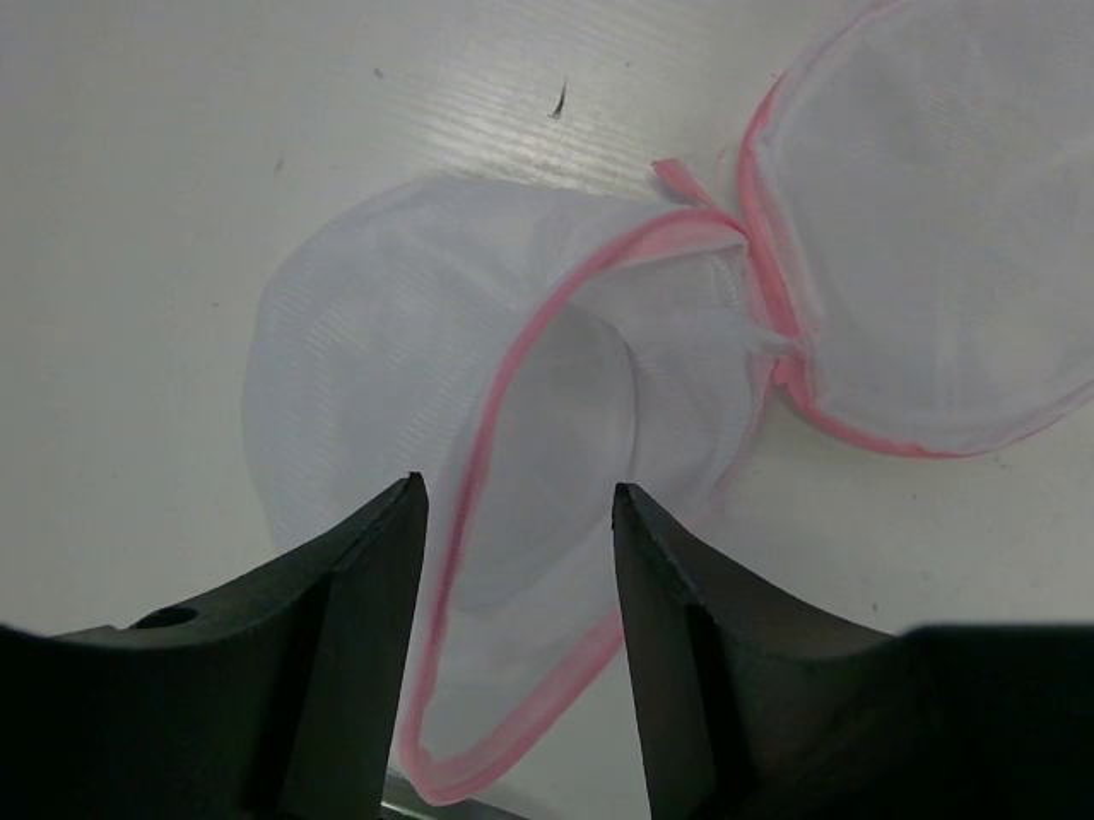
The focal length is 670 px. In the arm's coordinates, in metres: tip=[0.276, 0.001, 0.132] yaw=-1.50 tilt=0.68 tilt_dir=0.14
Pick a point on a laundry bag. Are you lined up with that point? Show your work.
Laundry bag: pixel (662, 315)
Where the gripper would land, going straight down: (551, 395)
Offset right in the picture ~ 0.038 m
Offset up in the picture ~ 0.035 m
Picture right, in the arm's axes = (cos(yaw), sin(yaw)) = (cos(-1.50), sin(-1.50)) = (0.071, -0.997)
Picture up, in the arm's axes = (-sin(yaw), cos(yaw)) = (0.997, 0.071)
Move = offset right * picture right + offset up * picture up = 0.038 * (0.071, -0.997) + 0.035 * (0.997, 0.071) = (0.038, -0.035) m
Target = tip + move = (0.276, 0.001) + (0.038, -0.035) = (0.314, -0.034) m
Distance to move = sqrt(0.038**2 + (-0.035)**2) = 0.052 m
Lined up (within 0.02 m)? 0.052 >= 0.02, so no
